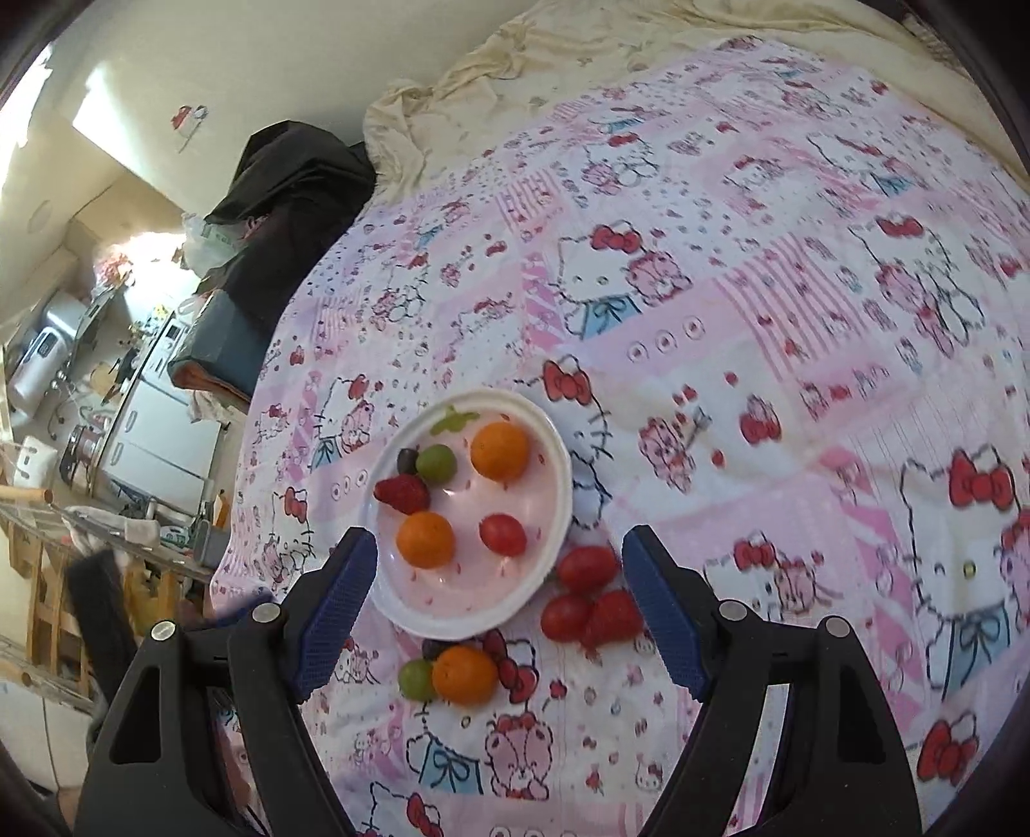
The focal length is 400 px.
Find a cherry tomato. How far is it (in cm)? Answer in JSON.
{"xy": [503, 534], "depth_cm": 25.8}
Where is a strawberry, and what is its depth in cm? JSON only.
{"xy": [403, 494], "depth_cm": 31.5}
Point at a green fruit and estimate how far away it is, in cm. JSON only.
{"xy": [416, 680], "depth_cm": 23.6}
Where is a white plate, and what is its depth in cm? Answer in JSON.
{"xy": [553, 464], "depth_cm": 26.7}
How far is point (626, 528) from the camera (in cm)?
22.4
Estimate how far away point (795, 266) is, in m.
0.20
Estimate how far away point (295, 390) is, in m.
0.49
